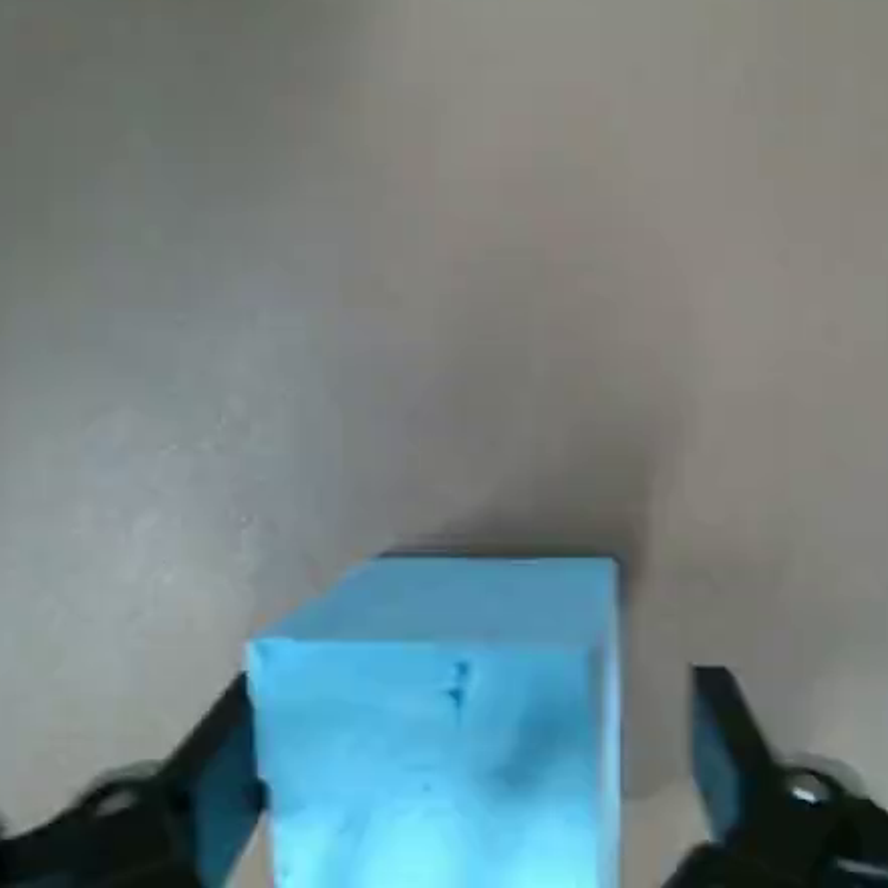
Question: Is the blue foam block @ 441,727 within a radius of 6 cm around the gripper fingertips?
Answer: Yes

